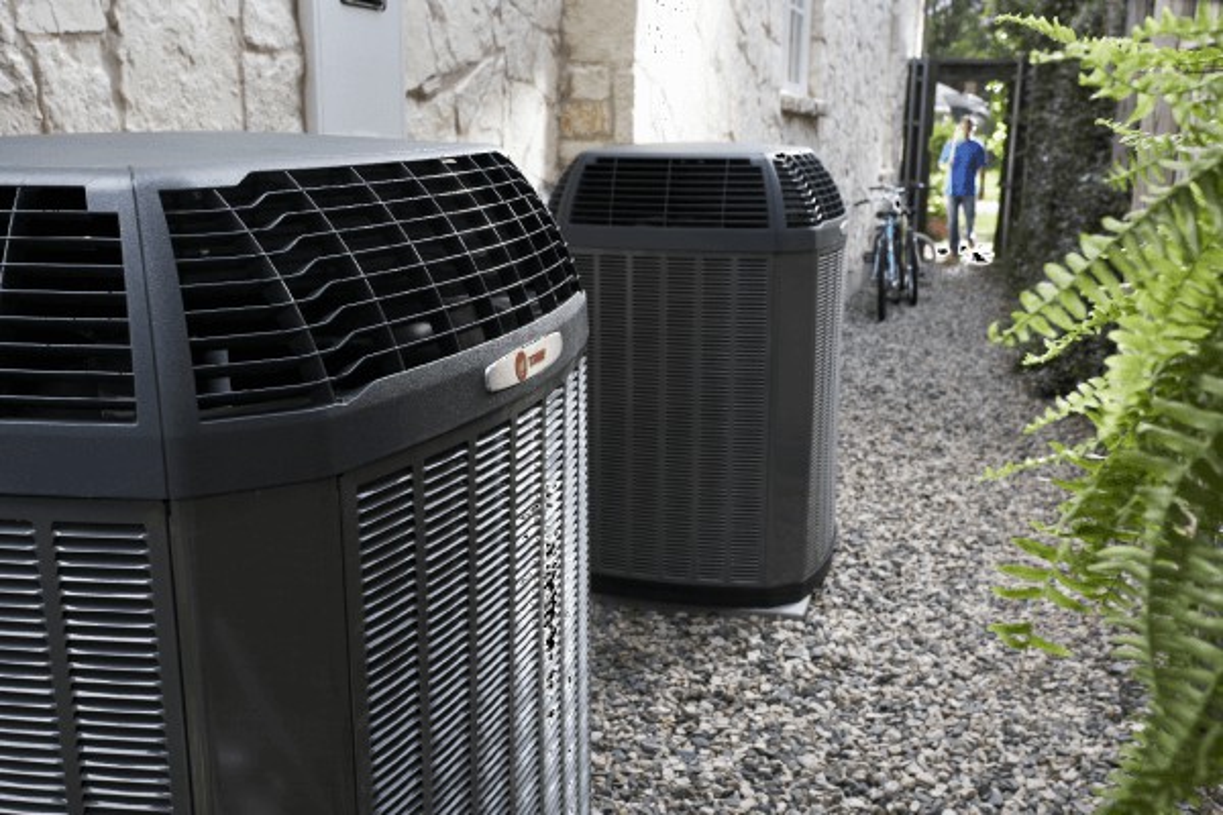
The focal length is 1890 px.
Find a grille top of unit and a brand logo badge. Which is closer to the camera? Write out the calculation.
Grille top of unit: at (698, 188), depth ≈ 446.0 cm
Brand logo badge: at (524, 363), depth ≈ 281.0 cm
Compare the depths: 281.0 < 446.0
Closer: brand logo badge
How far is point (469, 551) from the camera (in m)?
2.744
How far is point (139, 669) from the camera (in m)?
2.539
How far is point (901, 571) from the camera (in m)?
5.199
